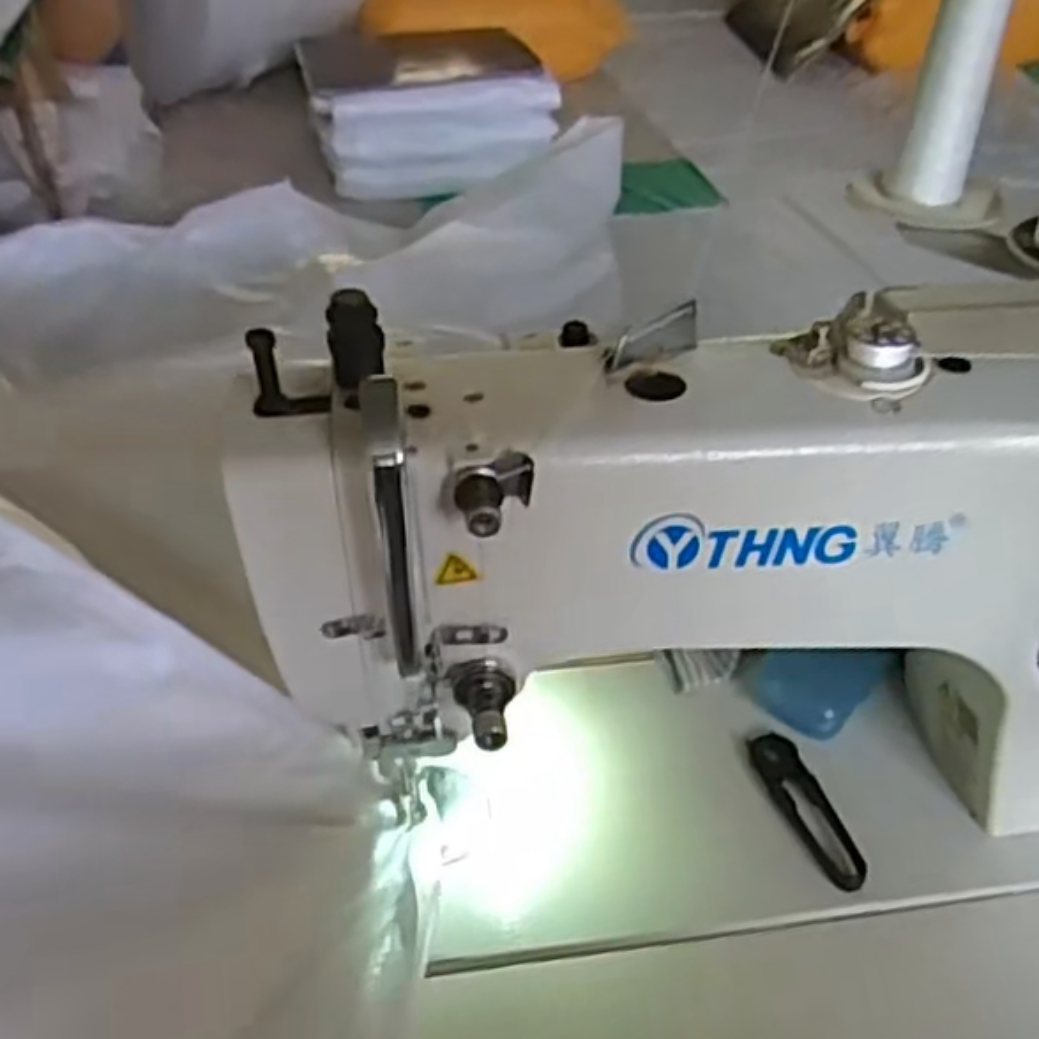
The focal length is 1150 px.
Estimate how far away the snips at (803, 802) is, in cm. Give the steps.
Edge pixels: (758, 733), (857, 891)
Real span: about 9.1 cm
Apparent span = sqrt((857 - 758)^2 + (891 - 733)^2) = 186 px
Distance = focal length * real span / apparent span = 1150 * 9.1 / 186 = 56.3 cm
